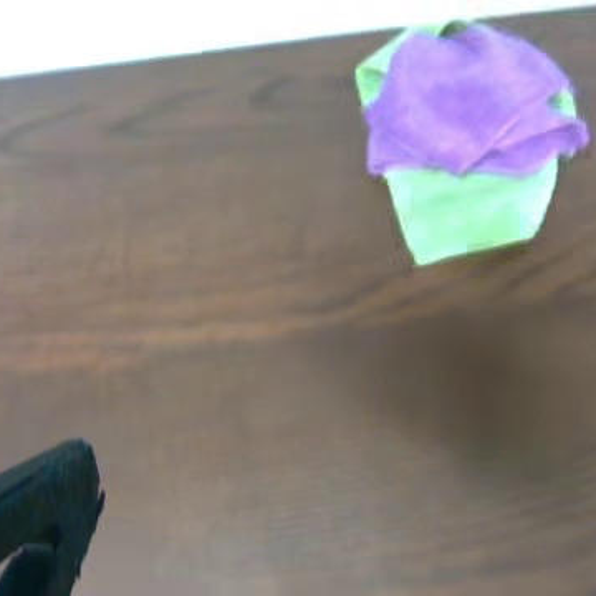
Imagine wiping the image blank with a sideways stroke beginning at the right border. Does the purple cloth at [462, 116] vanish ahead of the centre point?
yes
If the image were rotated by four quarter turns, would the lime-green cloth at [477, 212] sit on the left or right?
right
